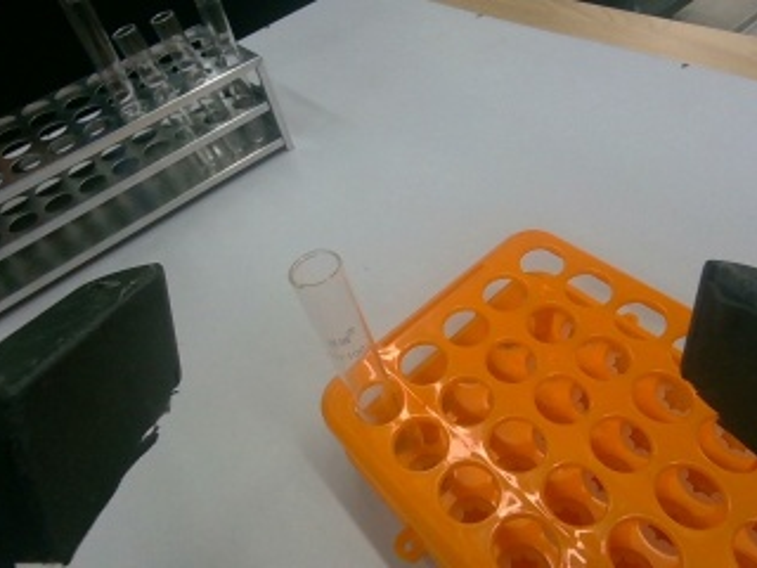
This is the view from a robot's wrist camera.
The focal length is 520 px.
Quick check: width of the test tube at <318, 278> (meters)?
Around 0.013 meters, I'd say.
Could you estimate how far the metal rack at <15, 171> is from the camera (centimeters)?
Approximately 30.3 centimeters.
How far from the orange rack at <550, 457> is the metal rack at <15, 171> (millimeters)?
Approximately 331 millimeters.
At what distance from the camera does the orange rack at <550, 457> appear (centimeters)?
The camera is 16.0 centimeters from the orange rack at <550, 457>.
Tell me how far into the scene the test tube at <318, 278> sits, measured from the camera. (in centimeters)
Looks like 14.1 centimeters.
